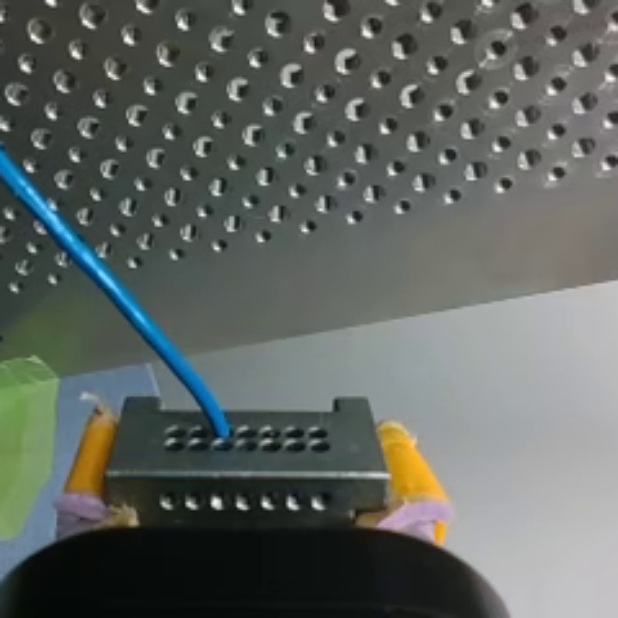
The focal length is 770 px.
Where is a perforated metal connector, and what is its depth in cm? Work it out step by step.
Pixel: (297, 472)
Edge pixels: (112, 462), (382, 462)
Size in pixels = 382 − 112 = 270 px
Actual size ≈ 3.9 cm
Depth = focal length × actual size ÷ size in pixels = 770 × 3.9 ÷ 270 = 11.1 cm
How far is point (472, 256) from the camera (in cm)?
34.2
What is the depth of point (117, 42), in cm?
27.4
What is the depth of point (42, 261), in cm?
35.2
